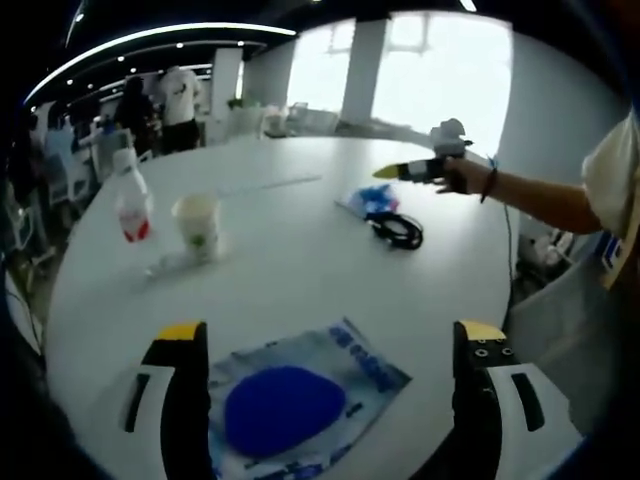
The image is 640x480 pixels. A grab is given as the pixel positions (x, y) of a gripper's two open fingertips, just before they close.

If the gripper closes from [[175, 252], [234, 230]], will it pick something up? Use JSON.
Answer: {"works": false, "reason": "slips"}

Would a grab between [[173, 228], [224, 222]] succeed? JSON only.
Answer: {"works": true}

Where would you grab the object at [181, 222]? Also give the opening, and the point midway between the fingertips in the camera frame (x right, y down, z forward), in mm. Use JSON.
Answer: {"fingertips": [[170, 232], [226, 217]], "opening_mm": 87, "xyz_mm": [-181, -15, 254]}

